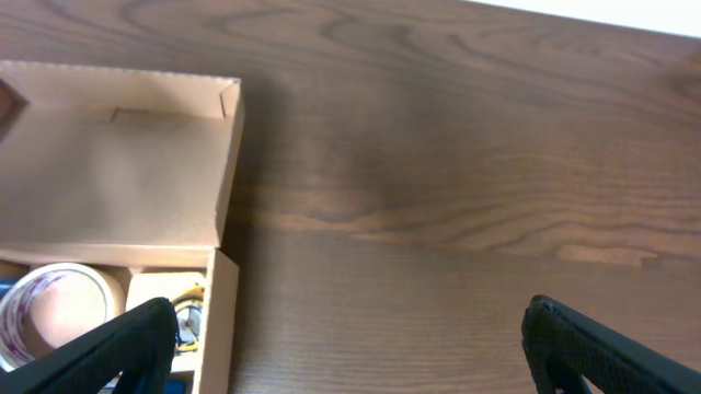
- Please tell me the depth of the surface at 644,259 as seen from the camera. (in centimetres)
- About 39.2 centimetres.
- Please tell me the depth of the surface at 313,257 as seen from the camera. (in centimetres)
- About 35.3 centimetres.
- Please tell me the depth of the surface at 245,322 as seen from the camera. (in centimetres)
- About 32.7 centimetres.
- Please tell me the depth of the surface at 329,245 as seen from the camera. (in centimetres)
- About 35.8 centimetres.
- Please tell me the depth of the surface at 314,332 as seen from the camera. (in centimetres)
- About 33.1 centimetres.
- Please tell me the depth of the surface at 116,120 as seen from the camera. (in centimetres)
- About 30.2 centimetres.
